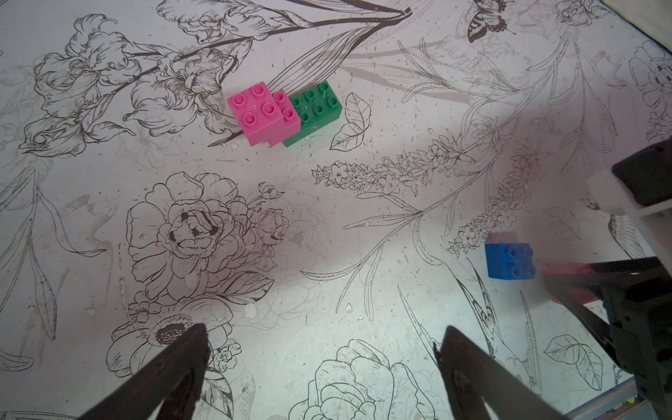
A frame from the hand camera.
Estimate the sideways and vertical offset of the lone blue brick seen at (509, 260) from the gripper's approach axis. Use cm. Right: 17.3 cm, then down: 5.5 cm
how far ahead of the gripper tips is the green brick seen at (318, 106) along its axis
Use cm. About 17.5 cm
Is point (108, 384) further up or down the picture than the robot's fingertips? Down
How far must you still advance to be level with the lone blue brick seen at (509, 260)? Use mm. About 113 mm
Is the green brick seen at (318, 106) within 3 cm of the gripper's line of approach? No
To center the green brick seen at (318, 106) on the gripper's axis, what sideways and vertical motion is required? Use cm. Left: 0.6 cm, then up: 6.6 cm
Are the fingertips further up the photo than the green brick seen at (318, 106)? No
